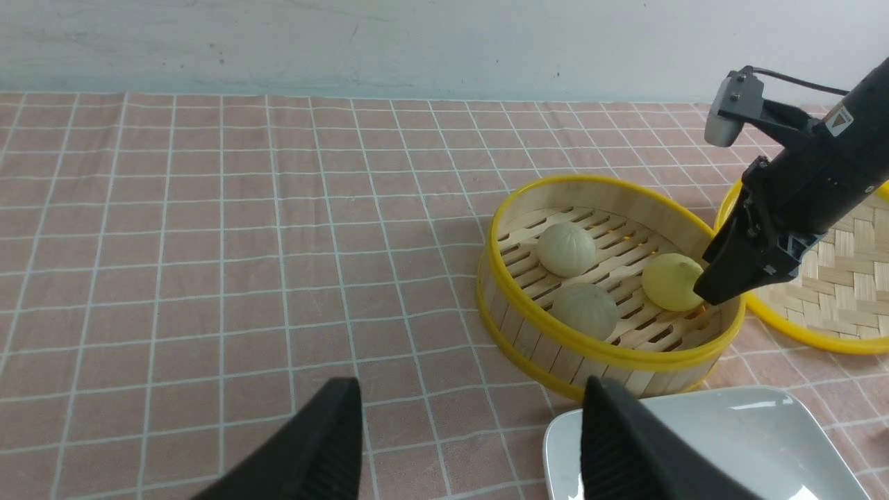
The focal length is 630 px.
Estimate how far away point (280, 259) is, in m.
0.553
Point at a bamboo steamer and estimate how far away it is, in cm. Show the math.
Location: (683, 334)
Endpoints: (483, 251), (734, 335)
Span in the image = √((734 − 483)² + (335 − 251)²) = 265 px
Real span ≈ 20.8 cm
Distance from the camera = focal length × real span ÷ span in the image = 630 × 20.8 ÷ 265 = 49.4 cm
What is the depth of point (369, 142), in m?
0.701
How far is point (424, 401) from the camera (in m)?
0.475
